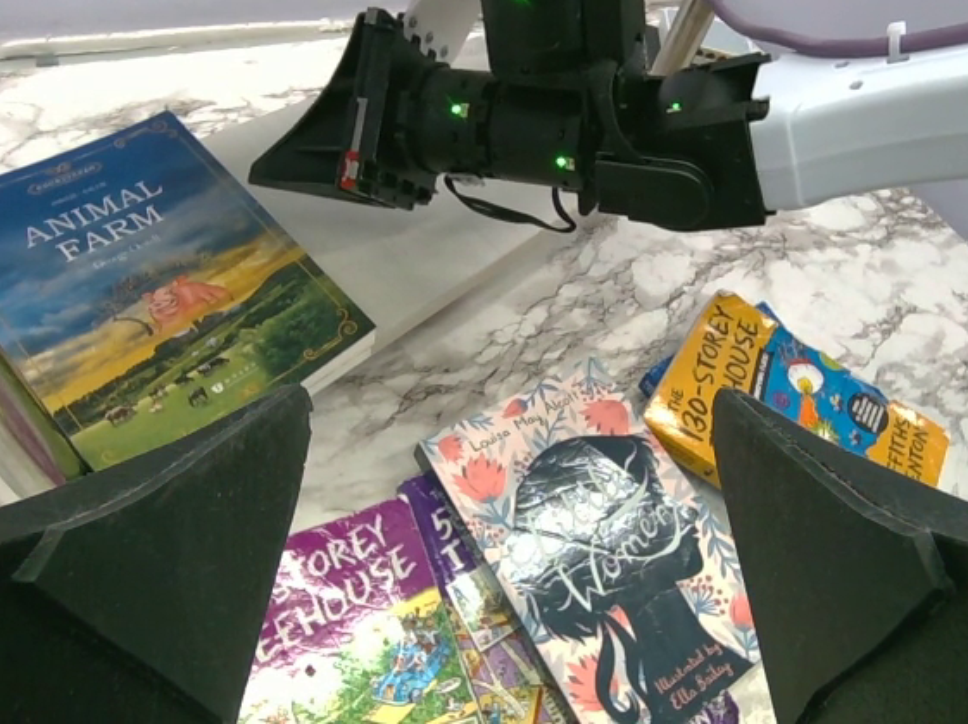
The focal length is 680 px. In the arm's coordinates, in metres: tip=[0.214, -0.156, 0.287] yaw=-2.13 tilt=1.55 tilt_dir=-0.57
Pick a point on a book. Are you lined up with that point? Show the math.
Book: pixel (613, 564)
Spot straight below the gripper: (407, 655)
Offset right in the picture ≈ 0.105 m
Offset up in the picture ≈ 0.048 m
Picture right, in the arm's axes = (cos(yaw), sin(yaw)) = (cos(-2.13), sin(-2.13)) = (-0.531, -0.848)
Picture up, in the arm's axes = (-sin(yaw), cos(yaw)) = (0.848, -0.531)
Move = offset right * picture right + offset up * picture up = 0.105 * (-0.531, -0.848) + 0.048 * (0.848, -0.531) = (-0.015, -0.115) m
Goal = tip + move = (0.214, -0.156) + (-0.015, -0.115) = (0.199, -0.271) m
Length of the move = sqrt((-0.015)^2 + (-0.115)^2) = 0.116 m
Lined up (within 0.02 m)? 0.116 >= 0.02, so no
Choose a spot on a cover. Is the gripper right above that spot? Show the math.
Cover: pixel (356, 645)
Spot straight below the gripper: (407, 655)
Offset right in the picture ≈ -0.026 m
Offset up in the picture ≈ 0.004 m
Picture right, in the arm's axes = (cos(yaw), sin(yaw)) = (cos(-2.13), sin(-2.13)) = (-0.531, -0.848)
Picture up, in the arm's axes = (-sin(yaw), cos(yaw)) = (0.848, -0.531)
Move = offset right * picture right + offset up * picture up = -0.026 * (-0.531, -0.848) + 0.004 * (0.848, -0.531) = (0.017, 0.020) m
Goal = tip + move = (0.214, -0.156) + (0.017, 0.020) = (0.231, -0.136) m
Length of the move = sqrt(0.017^2 + 0.020^2) = 0.026 m
Lined up (within 0.02 m)? 0.026 >= 0.02, so no
